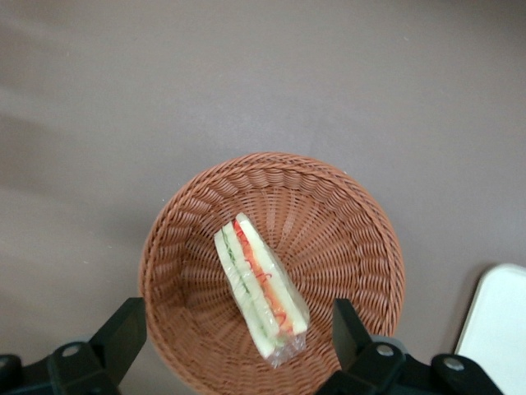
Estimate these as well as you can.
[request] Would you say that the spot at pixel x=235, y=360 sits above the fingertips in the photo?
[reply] no
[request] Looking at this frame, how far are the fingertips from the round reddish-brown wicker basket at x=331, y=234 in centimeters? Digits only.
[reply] 24.2
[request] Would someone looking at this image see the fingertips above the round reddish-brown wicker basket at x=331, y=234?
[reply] no
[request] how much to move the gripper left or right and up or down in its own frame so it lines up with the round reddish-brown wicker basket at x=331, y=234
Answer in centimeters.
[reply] right: 9.4, down: 2.5
